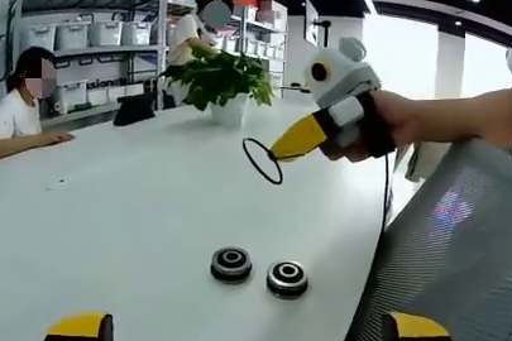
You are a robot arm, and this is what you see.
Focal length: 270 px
**Question:** From this photo, how wide is the small metal wheel at column 230, row 267? Reply in plain English.
**Answer:** Around 0.042 m, I'd say.

**Question:** the small metal wheel at column 230, row 267 or the potted plant nearer to camera
Reply in plain English.
**Answer:** The small metal wheel is nearer the lens.

